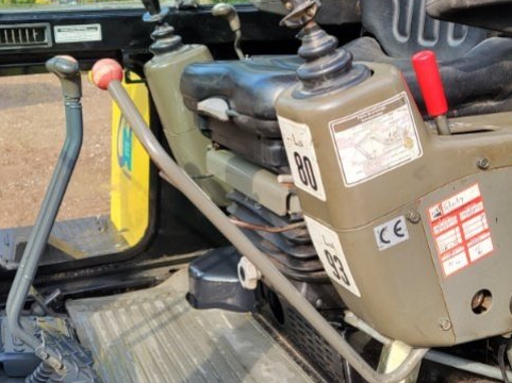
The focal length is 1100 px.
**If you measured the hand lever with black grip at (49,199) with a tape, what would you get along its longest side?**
0.46 metres.

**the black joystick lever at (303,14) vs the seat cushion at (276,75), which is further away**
The seat cushion.

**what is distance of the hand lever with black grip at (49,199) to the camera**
1.78 metres.

